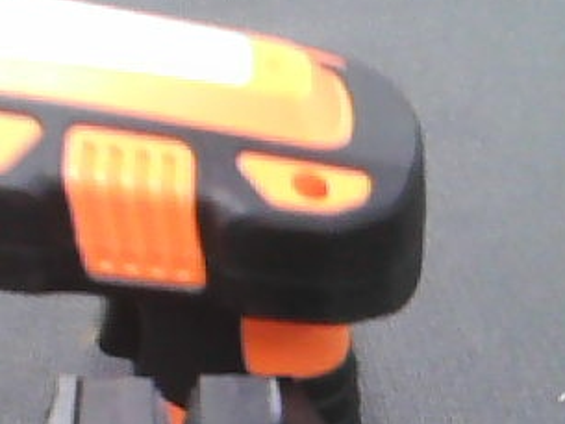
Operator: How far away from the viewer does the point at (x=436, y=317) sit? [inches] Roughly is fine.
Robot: Measured from the camera, the point at (x=436, y=317) is 14 in away.
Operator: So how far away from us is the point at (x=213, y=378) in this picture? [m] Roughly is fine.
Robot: In this image, the depth of the point at (x=213, y=378) is roughly 0.12 m.
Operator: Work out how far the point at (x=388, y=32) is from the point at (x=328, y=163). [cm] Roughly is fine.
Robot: The real-world distance between the point at (x=388, y=32) and the point at (x=328, y=163) is approximately 43 cm.
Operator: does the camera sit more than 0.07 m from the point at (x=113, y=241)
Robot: Yes
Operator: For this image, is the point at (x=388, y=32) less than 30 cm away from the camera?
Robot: No
